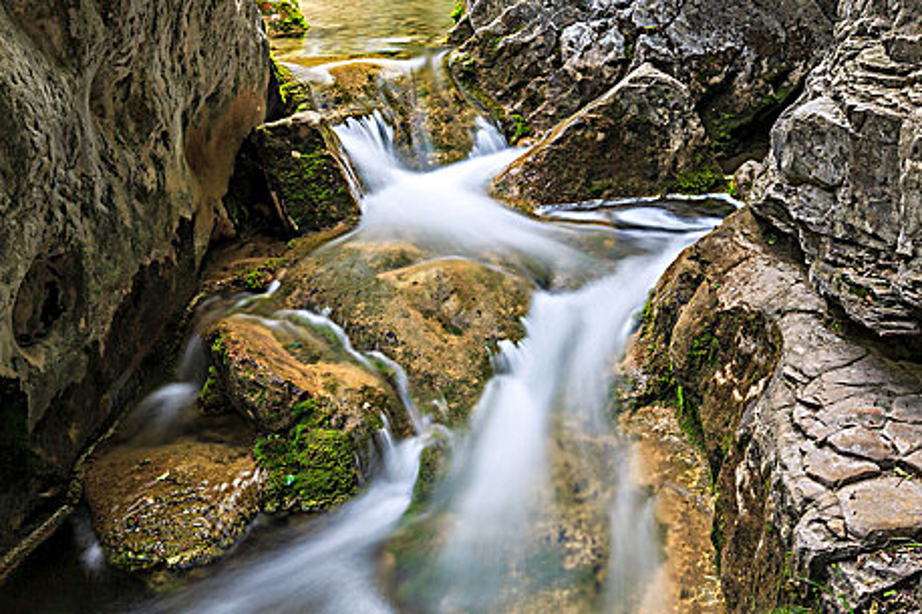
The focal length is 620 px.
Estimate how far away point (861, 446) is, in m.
2.566
